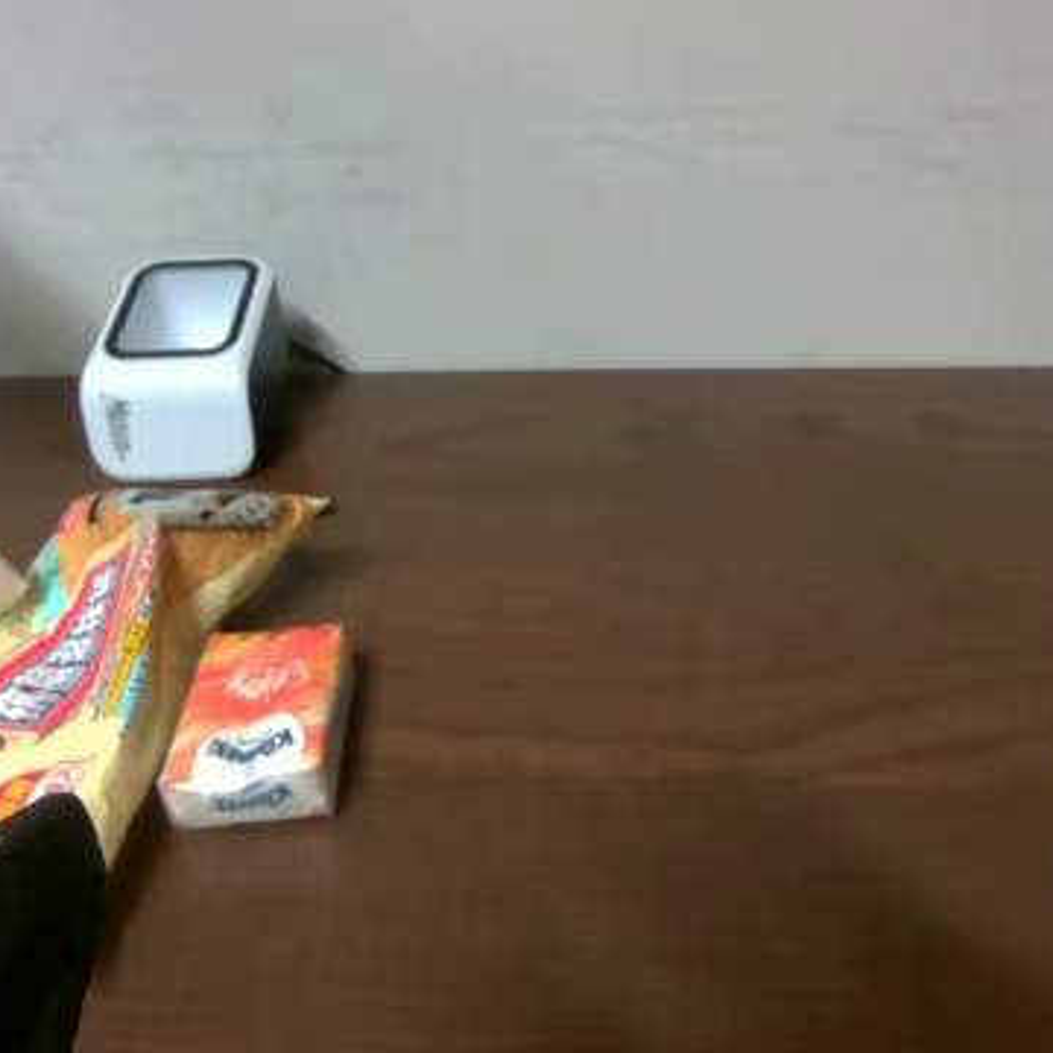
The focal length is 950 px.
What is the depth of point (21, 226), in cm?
58.7
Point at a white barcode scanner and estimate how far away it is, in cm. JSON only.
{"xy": [185, 367], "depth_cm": 47.6}
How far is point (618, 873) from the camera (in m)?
0.282
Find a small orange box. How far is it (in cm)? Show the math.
Position in the image: (253, 770)
Edge pixels: (177, 733), (343, 718)
Span in the image = sqrt((343 - 177)**2 + (733 - 718)**2) = 167 px
Physical span ~ 5.3 cm
Distance = focal length * physical span / span in the image = 950 * 5.3 / 167 = 30.1 cm
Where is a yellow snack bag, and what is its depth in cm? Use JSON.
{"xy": [36, 718], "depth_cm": 30.1}
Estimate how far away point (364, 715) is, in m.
0.345
